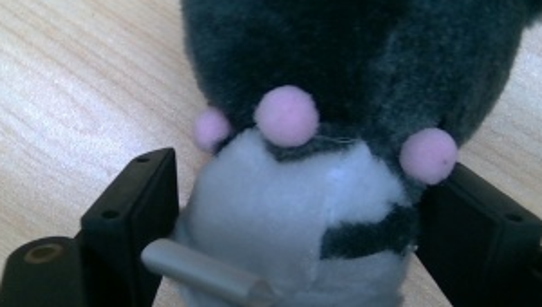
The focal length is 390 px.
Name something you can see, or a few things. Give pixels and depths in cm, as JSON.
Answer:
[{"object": "short silver tube", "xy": [210, 275], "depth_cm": 6.2}, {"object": "small plush toy", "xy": [345, 62], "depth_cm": 5.7}]

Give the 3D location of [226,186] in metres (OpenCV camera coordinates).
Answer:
(-0.007, 0.005, 0.064)

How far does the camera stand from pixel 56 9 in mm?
114

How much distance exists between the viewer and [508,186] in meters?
0.11

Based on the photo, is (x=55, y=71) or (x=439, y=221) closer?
(x=439, y=221)

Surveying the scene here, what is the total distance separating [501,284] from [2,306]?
0.255ft

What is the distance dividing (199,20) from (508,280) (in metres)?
0.07

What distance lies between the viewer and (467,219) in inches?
2.85

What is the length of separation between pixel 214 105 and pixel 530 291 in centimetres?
6.2

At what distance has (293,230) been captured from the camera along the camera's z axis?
0.06 meters

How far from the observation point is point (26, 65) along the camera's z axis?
4.59 inches

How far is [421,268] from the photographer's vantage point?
11.8cm

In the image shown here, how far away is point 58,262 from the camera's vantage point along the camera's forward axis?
2.38 inches

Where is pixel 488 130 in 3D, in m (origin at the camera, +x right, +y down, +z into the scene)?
(0.062, -0.006, 0.113)

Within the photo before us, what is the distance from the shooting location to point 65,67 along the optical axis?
0.12 m

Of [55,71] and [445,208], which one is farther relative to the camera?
[55,71]

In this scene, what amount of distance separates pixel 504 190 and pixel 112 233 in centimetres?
10.6

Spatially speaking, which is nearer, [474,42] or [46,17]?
[474,42]
